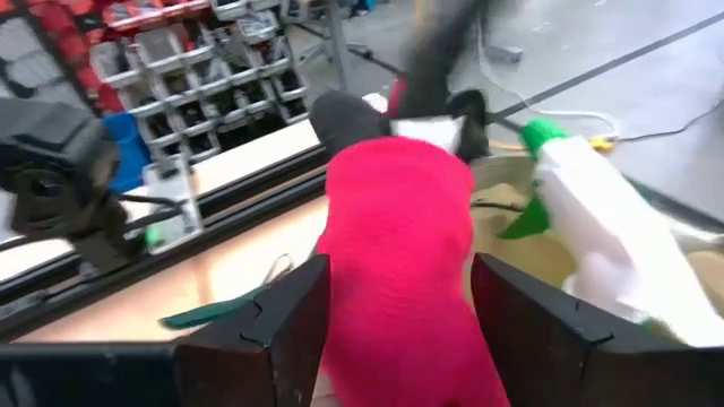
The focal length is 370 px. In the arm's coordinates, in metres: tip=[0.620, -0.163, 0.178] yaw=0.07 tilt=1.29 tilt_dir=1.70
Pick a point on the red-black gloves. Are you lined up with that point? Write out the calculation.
Red-black gloves: at (395, 260)
Going straight down, the gripper lands at: (399, 267)
Error right in the image ~ -0.001 m
Error up in the image ~ 0.000 m
Image right, in the arm's axes = (cos(yaw), sin(yaw)) = (cos(0.07), sin(0.07)) = (0.998, 0.070)
Image up, in the arm's axes = (-sin(yaw), cos(yaw)) = (-0.070, 0.998)
Move = error right * image right + error up * image up = -0.001 * (0.998, 0.070) + 0.000 * (-0.070, 0.998) = (-0.001, 0.000) m
Target = tip + move = (0.620, -0.163) + (-0.001, 0.000) = (0.619, -0.163) m
Distance to move = sqrt((-0.001)**2 + 0.000**2) = 0.001 m
Lined up (within 0.02 m)? 0.001 < 0.02, so yes
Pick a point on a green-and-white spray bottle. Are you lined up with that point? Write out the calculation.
Green-and-white spray bottle: at (588, 244)
Going straight down, the gripper lands at: (399, 267)
Error right in the image ~ 0.063 m
Error up in the image ~ 0.014 m
Image right, in the arm's axes = (cos(yaw), sin(yaw)) = (cos(0.07), sin(0.07)) = (0.998, 0.070)
Image up, in the arm's axes = (-sin(yaw), cos(yaw)) = (-0.070, 0.998)
Move = error right * image right + error up * image up = 0.063 * (0.998, 0.070) + 0.014 * (-0.070, 0.998) = (0.062, 0.018) m
Target = tip + move = (0.620, -0.163) + (0.062, 0.018) = (0.682, -0.145) m
Distance to move = sqrt(0.062**2 + 0.018**2) = 0.065 m
Lined up (within 0.02 m)? 0.065 >= 0.02, so no
